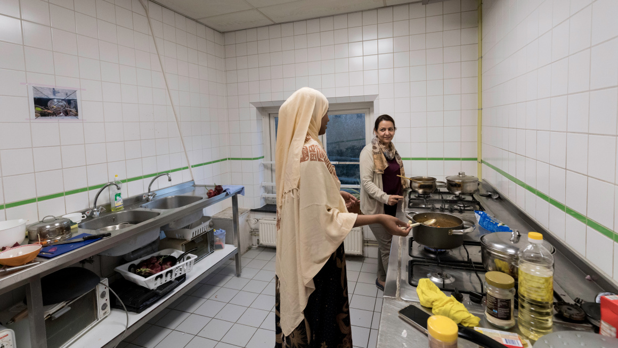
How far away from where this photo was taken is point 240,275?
329cm

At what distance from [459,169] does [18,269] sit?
10.9 feet

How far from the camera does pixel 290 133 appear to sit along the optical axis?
148cm

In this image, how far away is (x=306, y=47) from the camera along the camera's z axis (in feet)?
11.6

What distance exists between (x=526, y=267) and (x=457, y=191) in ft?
5.72

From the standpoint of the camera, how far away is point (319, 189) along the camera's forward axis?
136 cm

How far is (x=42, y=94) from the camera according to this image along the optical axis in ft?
6.84

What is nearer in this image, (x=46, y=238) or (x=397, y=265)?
(x=397, y=265)

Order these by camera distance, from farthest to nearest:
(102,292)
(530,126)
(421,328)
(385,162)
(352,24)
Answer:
(352,24)
(385,162)
(102,292)
(530,126)
(421,328)

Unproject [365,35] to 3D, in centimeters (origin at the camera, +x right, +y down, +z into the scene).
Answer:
(58, -143, 331)

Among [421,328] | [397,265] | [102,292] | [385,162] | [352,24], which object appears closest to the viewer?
[421,328]

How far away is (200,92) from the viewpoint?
352 cm

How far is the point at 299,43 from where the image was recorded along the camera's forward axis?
3.55 metres

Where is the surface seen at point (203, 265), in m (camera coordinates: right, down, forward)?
(-0.92, 0.80, 2.80)

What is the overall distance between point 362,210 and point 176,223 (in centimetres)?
157

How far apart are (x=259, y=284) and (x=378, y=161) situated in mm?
1638

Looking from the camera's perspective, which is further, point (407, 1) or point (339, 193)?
point (407, 1)

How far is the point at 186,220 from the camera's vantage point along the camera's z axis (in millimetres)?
2797

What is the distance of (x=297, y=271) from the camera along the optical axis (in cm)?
143

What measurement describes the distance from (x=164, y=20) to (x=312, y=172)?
8.65ft

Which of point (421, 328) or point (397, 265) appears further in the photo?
point (397, 265)

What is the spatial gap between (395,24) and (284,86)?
1.32 metres

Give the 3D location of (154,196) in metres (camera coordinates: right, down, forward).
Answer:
(-1.37, 0.20, 2.84)
